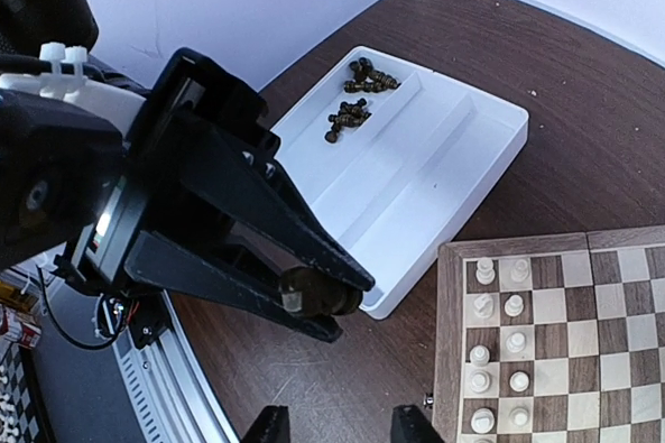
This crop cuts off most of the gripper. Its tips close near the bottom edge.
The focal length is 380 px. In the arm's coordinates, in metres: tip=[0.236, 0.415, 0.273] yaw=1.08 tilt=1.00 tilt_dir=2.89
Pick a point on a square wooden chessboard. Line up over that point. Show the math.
Square wooden chessboard: pixel (601, 321)
Going straight down, the gripper lands at: (444, 420)
Offset right in the image ≈ 0.149 m
Offset up in the image ≈ 0.058 m
Image right, in the arm's axes = (cos(yaw), sin(yaw)) = (cos(1.08), sin(1.08)) = (0.471, 0.882)
Image up, in the arm's axes = (-sin(yaw), cos(yaw)) = (-0.882, 0.471)
Move = offset right × image right + offset up × image up = 0.149 × (0.471, 0.882) + 0.058 × (-0.882, 0.471) = (0.019, 0.159) m
Target = tip + move = (0.236, 0.415) + (0.019, 0.159) = (0.255, 0.574) m
Distance to move = √(0.019² + 0.159²) = 0.160 m
Lined up to begin with (within 0.02 m)? 0.160 ≥ 0.02, so no
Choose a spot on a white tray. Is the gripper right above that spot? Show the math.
White tray: pixel (402, 181)
Going straight down, the gripper lands at: (444, 420)
Offset right in the image ≈ -0.014 m
Offset up in the image ≈ 0.251 m
Image right, in the arm's axes = (cos(yaw), sin(yaw)) = (cos(1.08), sin(1.08)) = (0.471, 0.882)
Image up, in the arm's axes = (-sin(yaw), cos(yaw)) = (-0.882, 0.471)
Move = offset right × image right + offset up × image up = -0.014 × (0.471, 0.882) + 0.251 × (-0.882, 0.471) = (-0.228, 0.106) m
Target = tip + move = (0.236, 0.415) + (-0.228, 0.106) = (0.008, 0.521) m
Distance to move = √((-0.228)² + 0.106²) = 0.251 m
Lined up (within 0.02 m)? 0.251 ≥ 0.02, so no
